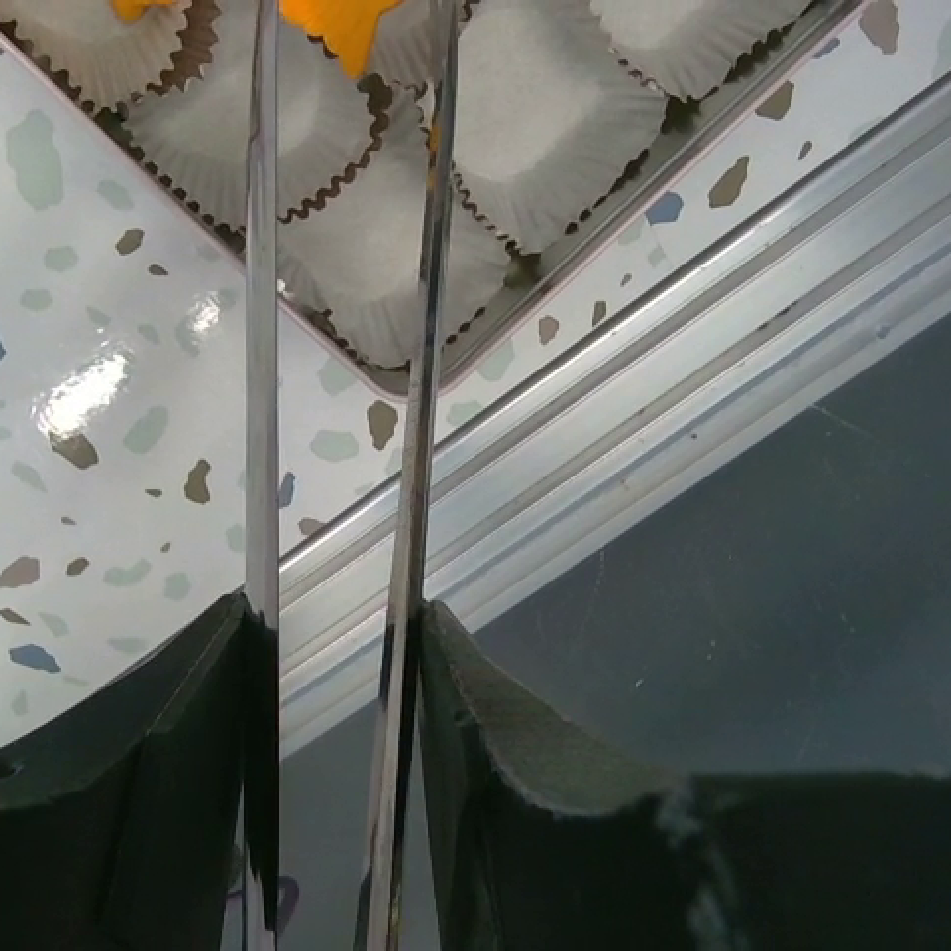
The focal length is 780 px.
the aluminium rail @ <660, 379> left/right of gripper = right
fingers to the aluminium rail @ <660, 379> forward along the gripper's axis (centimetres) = 15.6
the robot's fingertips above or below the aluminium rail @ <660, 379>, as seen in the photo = below
